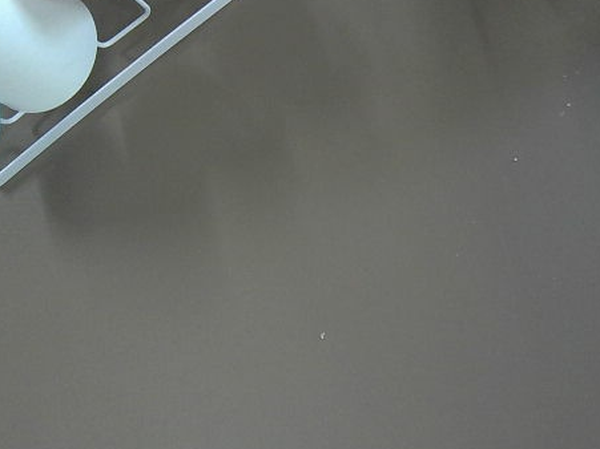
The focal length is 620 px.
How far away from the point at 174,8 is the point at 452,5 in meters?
0.193

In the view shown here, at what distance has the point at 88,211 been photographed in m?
0.446

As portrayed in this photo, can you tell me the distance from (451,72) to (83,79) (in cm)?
22.9

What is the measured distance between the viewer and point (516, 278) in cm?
38.9

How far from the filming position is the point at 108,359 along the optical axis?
0.439 metres

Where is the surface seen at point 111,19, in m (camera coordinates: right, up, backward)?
(-0.135, 0.147, -0.445)

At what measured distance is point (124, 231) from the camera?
440 millimetres

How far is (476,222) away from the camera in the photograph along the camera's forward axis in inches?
15.54

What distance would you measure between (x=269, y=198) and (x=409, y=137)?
10.2cm

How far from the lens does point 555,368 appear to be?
383 millimetres

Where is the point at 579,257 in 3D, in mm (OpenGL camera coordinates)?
(176, -21, -383)

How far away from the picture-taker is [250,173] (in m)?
0.425

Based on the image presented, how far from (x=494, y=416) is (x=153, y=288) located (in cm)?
24.0

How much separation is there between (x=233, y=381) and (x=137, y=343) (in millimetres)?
73

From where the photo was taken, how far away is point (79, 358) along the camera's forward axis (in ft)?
1.452

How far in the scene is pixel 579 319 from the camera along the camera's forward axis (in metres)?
0.382

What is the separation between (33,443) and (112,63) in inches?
10.77

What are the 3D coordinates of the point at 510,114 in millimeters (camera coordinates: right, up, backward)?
(137, 71, -395)

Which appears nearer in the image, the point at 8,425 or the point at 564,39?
the point at 564,39

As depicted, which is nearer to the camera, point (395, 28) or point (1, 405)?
point (395, 28)

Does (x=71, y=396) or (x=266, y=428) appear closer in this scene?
(x=266, y=428)
